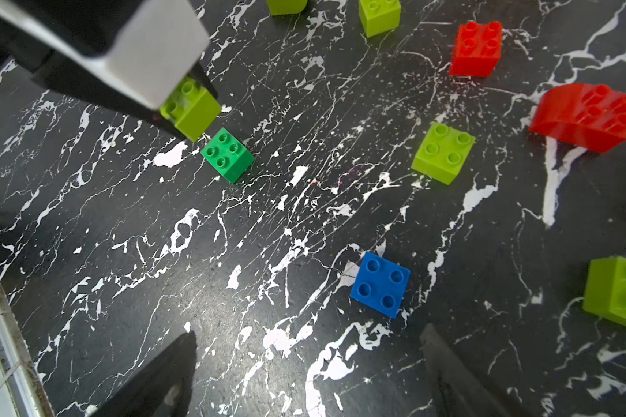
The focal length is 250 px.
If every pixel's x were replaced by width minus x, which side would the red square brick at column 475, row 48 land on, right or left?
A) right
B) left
B
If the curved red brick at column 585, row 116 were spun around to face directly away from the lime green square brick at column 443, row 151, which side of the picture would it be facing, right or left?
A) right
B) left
A
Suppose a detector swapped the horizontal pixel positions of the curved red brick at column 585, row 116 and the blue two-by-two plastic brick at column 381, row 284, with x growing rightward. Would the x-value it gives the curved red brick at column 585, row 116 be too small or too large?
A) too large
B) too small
B
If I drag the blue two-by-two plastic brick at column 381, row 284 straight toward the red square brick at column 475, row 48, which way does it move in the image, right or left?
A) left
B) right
B
